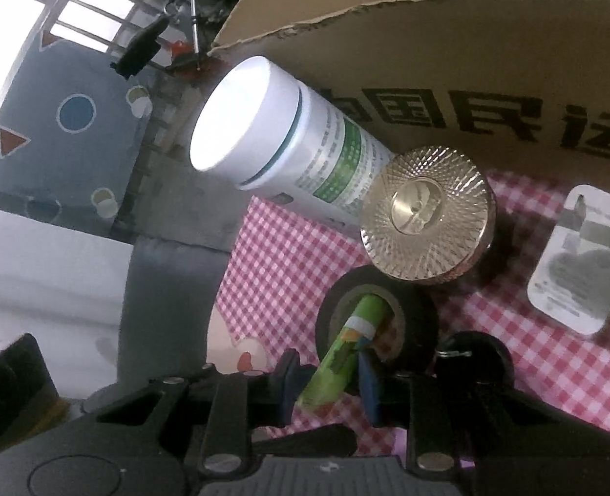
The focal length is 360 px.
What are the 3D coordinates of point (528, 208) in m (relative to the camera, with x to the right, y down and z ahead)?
(0.101, -0.020, 0.144)

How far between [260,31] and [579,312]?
0.610 feet

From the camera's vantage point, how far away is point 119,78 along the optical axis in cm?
163.4

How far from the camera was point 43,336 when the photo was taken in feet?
2.698

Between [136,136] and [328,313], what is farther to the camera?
[136,136]

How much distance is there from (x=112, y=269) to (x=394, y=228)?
3.179 feet

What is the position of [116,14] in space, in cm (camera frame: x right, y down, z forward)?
(-107.0, -131.3, 152.7)

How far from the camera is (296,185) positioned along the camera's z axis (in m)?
0.144

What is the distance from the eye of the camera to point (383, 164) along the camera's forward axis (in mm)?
171

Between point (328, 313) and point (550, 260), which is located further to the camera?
point (328, 313)

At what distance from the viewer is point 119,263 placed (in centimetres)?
93.2

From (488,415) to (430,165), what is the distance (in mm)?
103

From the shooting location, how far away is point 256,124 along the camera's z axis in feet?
0.409

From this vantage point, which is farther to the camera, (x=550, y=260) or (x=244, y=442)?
(x=550, y=260)

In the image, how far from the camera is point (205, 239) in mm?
1306

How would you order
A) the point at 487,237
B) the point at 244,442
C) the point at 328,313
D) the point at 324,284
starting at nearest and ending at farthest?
1. the point at 244,442
2. the point at 487,237
3. the point at 328,313
4. the point at 324,284

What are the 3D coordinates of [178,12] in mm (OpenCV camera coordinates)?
(-547, -1001, 1247)

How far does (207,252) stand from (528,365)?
0.406 metres

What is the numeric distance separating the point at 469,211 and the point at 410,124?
5.1 cm

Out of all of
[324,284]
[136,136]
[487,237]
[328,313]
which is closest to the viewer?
[487,237]

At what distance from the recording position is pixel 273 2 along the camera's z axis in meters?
0.163

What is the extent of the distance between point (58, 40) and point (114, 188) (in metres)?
0.916

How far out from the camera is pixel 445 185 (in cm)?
13.2
